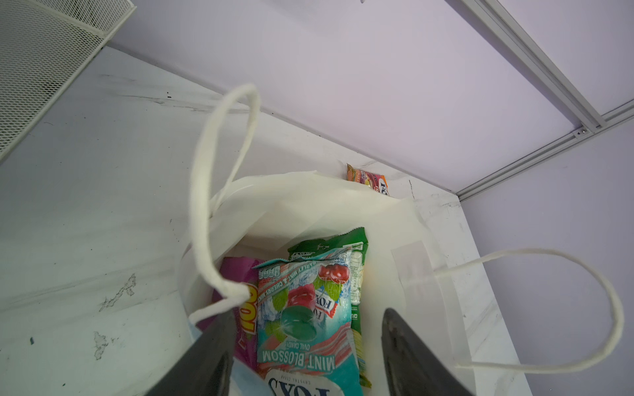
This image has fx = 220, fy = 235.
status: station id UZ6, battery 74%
Is it pixel (428, 63) or pixel (148, 280) that's closer to the camera?
Pixel (148, 280).
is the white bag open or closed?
the bag is open at the top.
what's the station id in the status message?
the station id is UZ6.
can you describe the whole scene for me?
a white bag with loop handles sits on a pale marble-look surface, with a few colorful packets inside it. another small packet lies on the surface behind the bag, and two dark gripper fingers show at the bottom edge. there are plain pale walls with metal framing in the background and a perforated white panel at the top left.
Are the camera and the green packet @ (329, 240) more than 200 millimeters apart?
Yes.
Estimate the distance from the camera to pixel (370, 69).
Around 508 millimeters.
What is the distance between the camera and pixel (556, 279)?
Around 633 millimeters.
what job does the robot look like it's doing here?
bagging or unbagging packets
